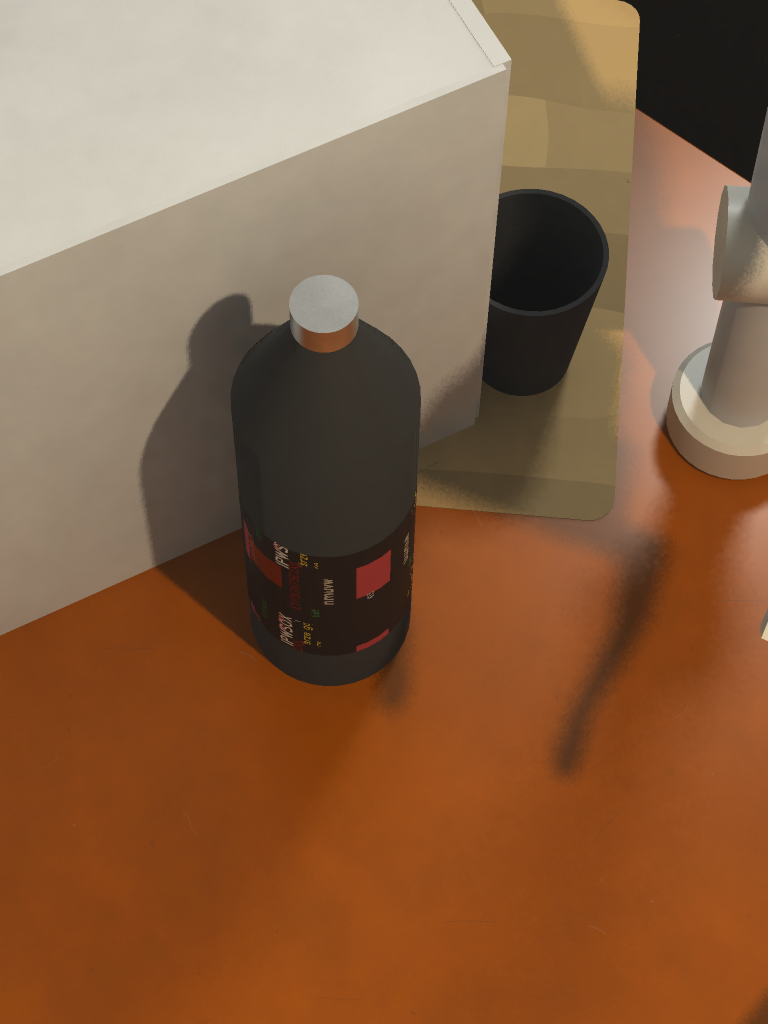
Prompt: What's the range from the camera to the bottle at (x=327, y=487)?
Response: 1.06 m

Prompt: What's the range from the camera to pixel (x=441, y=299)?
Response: 1.20 m

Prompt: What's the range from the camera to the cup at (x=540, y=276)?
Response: 1.34 m

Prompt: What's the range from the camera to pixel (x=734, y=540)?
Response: 1.31 m

